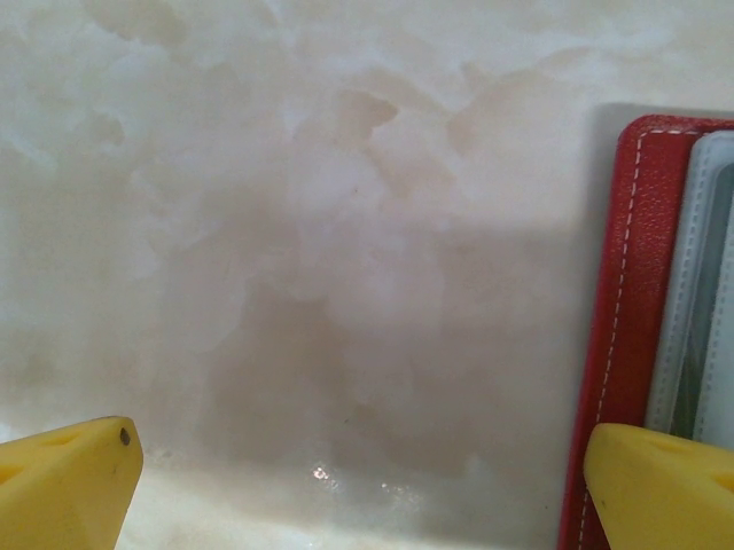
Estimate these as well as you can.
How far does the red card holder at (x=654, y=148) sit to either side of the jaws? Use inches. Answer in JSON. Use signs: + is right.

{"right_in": 2.3}

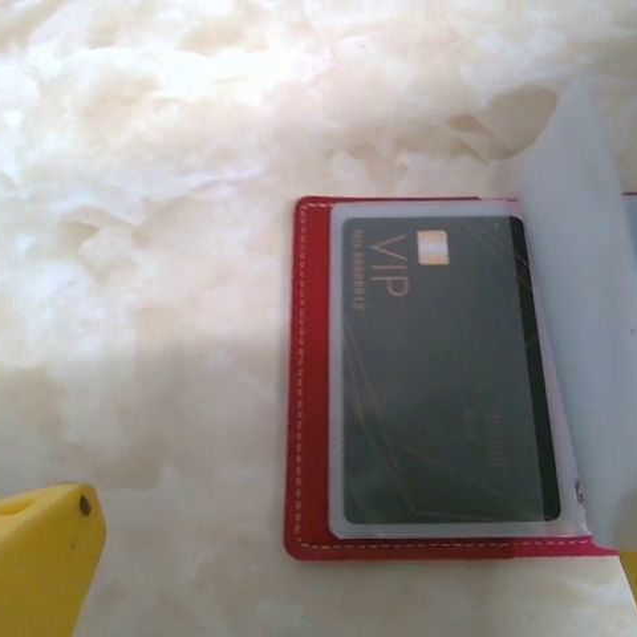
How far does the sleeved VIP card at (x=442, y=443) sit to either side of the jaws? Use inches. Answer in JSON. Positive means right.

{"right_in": 0.9}

